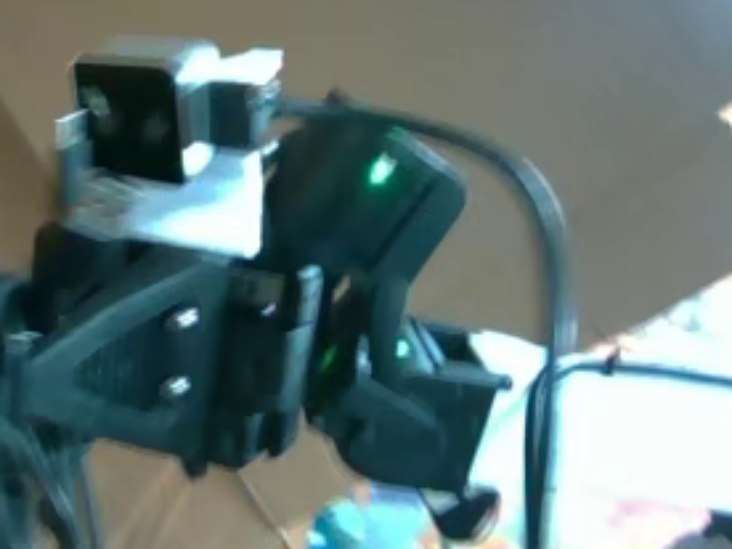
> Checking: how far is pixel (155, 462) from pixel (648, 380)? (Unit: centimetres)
Estimated: 51.0 cm.
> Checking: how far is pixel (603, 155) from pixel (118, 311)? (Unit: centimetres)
Estimated: 80.4 cm.
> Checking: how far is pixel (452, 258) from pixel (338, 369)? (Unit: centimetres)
Estimated: 64.5 cm.
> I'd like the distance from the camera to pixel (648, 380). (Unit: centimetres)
Estimated at 41.2 cm.
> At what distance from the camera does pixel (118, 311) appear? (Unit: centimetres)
22.7 cm, roughly.
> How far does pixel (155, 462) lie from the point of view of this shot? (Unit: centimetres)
It's 78.6 cm away.
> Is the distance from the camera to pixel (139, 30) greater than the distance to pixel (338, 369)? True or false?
True
